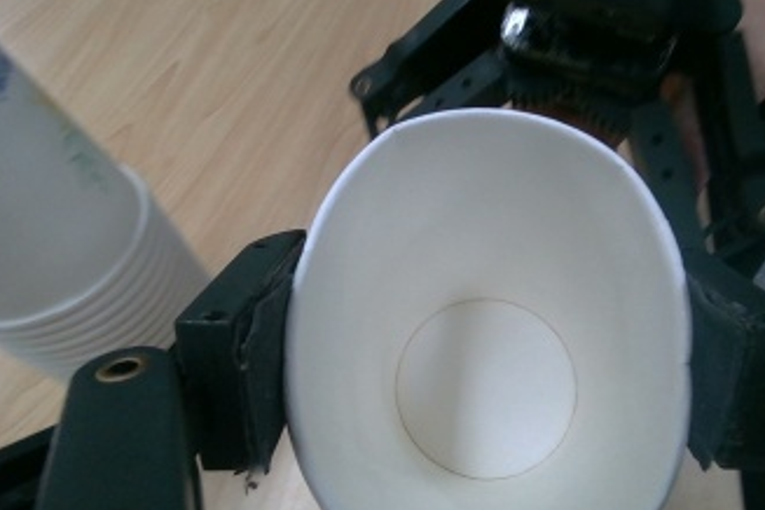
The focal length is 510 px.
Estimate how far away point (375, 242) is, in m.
0.094
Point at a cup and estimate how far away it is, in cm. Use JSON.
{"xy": [490, 345], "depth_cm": 11.2}
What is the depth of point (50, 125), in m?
0.141
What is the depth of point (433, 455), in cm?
10.9
